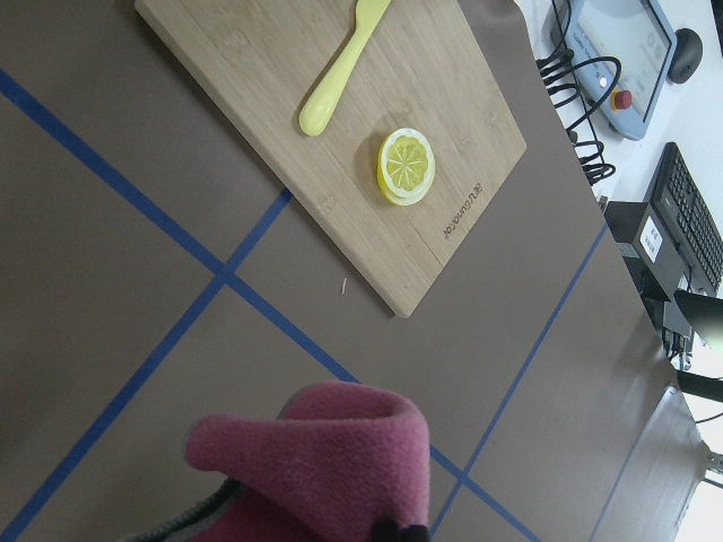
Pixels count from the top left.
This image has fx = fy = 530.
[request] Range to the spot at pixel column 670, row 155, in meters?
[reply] 1.038
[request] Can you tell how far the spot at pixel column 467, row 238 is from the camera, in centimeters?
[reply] 55.6
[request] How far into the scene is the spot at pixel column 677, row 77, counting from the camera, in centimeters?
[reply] 100.9
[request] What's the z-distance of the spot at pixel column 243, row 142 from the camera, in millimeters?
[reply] 386
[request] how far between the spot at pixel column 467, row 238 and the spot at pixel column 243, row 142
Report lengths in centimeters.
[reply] 26.8
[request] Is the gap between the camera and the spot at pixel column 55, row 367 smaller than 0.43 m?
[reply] Yes
